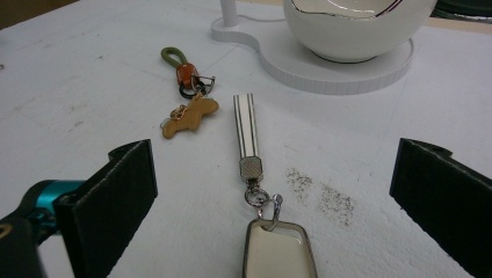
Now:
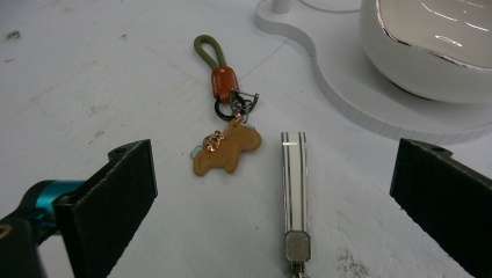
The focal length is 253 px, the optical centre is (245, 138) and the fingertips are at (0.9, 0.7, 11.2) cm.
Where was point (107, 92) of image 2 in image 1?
[85, 95]
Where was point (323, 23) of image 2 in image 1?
[265, 29]
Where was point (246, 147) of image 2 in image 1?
[206, 112]
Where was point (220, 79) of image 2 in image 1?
[183, 71]
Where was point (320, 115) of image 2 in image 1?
[267, 86]
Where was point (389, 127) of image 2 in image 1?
[319, 83]
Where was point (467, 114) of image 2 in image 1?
[382, 64]
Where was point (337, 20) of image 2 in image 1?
[276, 25]
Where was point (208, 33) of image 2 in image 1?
[172, 45]
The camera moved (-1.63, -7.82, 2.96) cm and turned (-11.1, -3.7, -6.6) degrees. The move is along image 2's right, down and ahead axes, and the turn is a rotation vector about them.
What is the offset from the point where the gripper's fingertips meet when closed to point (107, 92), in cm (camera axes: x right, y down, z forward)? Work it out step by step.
Same point in image 1: (85, 95)
Lens distortion: small
Corrected for the turn = (85, 95) rotated by (11.1, 3.7, 6.6) degrees = (107, 27)
Disparity in y = 27 - 92 = -65 px
Pixels from centre = 27 - 138 = -111 px
Depth = (focal length · move down - pixels from centre · move ahead) / disparity = (253 · (-7.82) - (-111) · 2.96) / (-65) = (-1978.46 - (-328.56)) / (-65) = -1649.9 / (-65) = 25.4 cm
Right of the camera ≈ -14.0 cm
Down from the camera ≈ -4.7 cm
From the fingertips = (right, down, depth) - fingertips = (-14.0, -4.7, 25.4) - (0.9, 0.7, 11.2) = (-14.9, -5.4, 14.2) cm
Between the fingers? no
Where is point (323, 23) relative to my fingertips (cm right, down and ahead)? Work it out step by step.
Same point in image 1: (265, 29)
Lens distortion: small
Corrected for the turn = (265, 29) rotated by (11.1, 3.7, 6.6) degrees = (302, -32)
Disparity in y = -32 - 23 = -55 px
Pixels from centre = -32 - 138 = -170 px
Depth = (focal length · move down - pixels from centre · move ahead) / disparity = (253 · (-7.82) - (-170) · 2.96) / (-55) = (-1978.46 - (-503.2)) / (-55) = -1475.26 / (-55) = 26.8 cm
Right of the camera = (x - centre x) · depth / focal length = (323 - 245) · 26.8 / 253 = 8.3 cm
Down from the camera = (y - centre y) · depth / focal length = (23 - 138) · 26.8 / 253 = -12.2 cm
From the fingertips = (right, down, depth) - fingertips = (8.3, -12.2, 26.8) - (0.9, 0.7, 11.2) = (7.4, -12.9, 15.6) cm
Between the fingers? no
